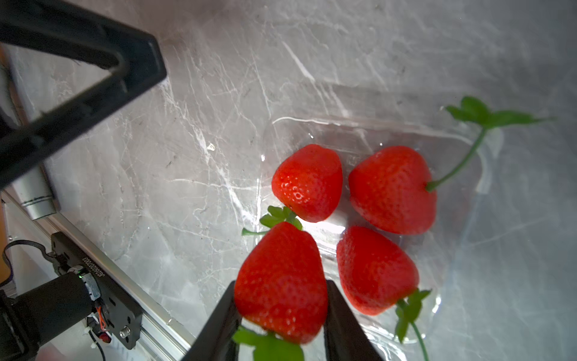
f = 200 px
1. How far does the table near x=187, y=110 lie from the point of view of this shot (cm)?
approximately 17.2 cm
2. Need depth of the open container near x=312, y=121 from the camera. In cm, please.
approximately 13.2 cm
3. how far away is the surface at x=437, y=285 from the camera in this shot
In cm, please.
approximately 11.9 cm
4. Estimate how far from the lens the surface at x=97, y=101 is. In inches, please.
approximately 2.9 in
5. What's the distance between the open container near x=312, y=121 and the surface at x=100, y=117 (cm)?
approximately 10.5 cm
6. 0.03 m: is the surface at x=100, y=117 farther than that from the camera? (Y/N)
Y
